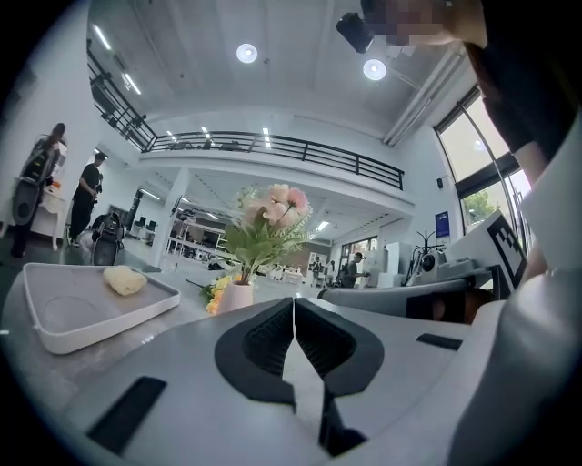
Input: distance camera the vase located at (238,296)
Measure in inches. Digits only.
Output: 7.0
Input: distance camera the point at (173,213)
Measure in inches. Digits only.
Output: 89.4
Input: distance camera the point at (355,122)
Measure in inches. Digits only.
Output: 116.5
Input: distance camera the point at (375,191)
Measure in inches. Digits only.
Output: 95.5
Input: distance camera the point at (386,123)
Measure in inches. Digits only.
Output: 104.8
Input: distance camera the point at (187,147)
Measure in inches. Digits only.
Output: 112.6
